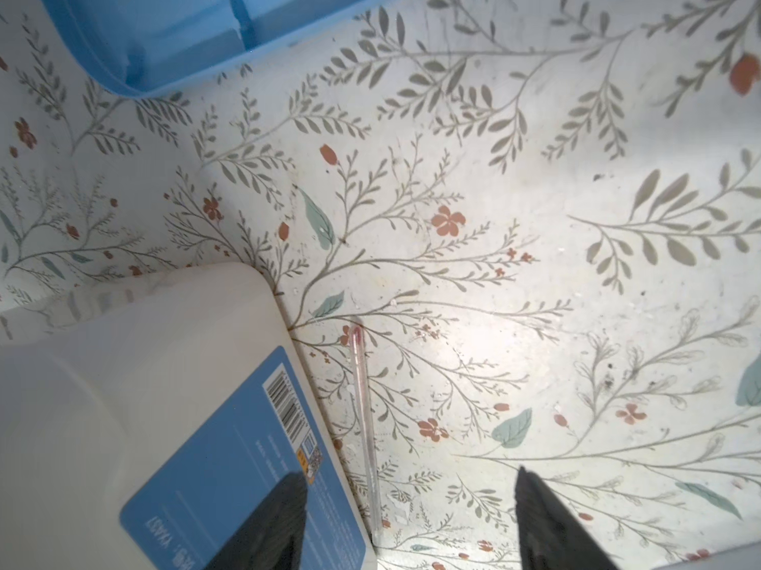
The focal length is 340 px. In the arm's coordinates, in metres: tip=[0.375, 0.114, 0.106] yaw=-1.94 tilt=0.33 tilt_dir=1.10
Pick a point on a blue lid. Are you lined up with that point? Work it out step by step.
Blue lid: at (144, 45)
Going straight down, the gripper lands at: (466, 320)
Error right in the picture ≈ -0.160 m
Error up in the picture ≈ 0.118 m
Picture right, in the arm's axes = (cos(yaw), sin(yaw)) = (cos(-1.94), sin(-1.94)) = (-0.361, -0.933)
Picture up, in the arm's axes = (-sin(yaw), cos(yaw)) = (0.933, -0.361)
Move = error right × picture right + error up × picture up = -0.160 × (-0.361, -0.933) + 0.118 × (0.933, -0.361) = (0.168, 0.107) m
Target = tip + move = (0.375, 0.114) + (0.168, 0.107) = (0.543, 0.221) m
Distance to move = √(0.168² + 0.107²) = 0.199 m
Lined up (within 0.02 m)? 0.199 ≥ 0.02, so no
